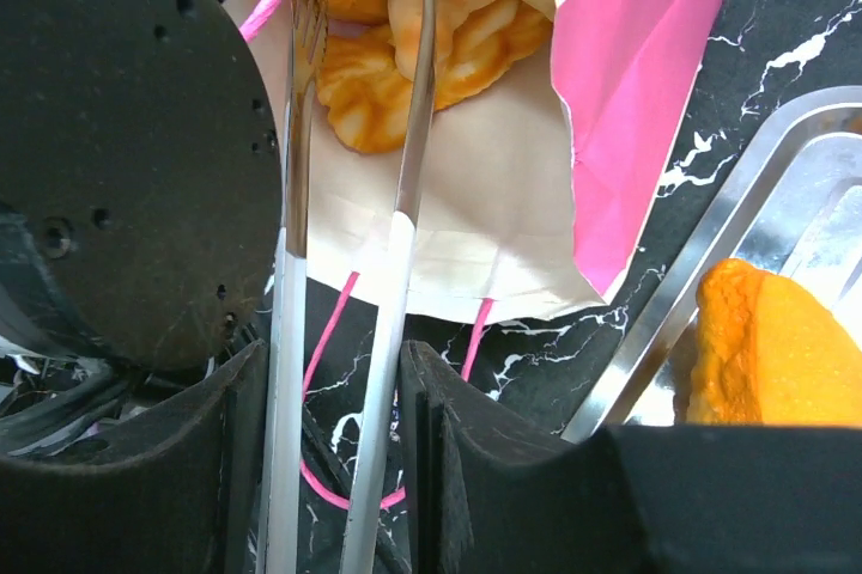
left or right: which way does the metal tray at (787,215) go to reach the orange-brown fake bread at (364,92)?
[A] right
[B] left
B
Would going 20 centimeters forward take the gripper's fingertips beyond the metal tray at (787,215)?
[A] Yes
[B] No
A
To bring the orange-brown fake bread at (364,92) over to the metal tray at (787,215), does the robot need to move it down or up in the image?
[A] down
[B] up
A
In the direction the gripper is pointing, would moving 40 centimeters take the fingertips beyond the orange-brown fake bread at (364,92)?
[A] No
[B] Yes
B
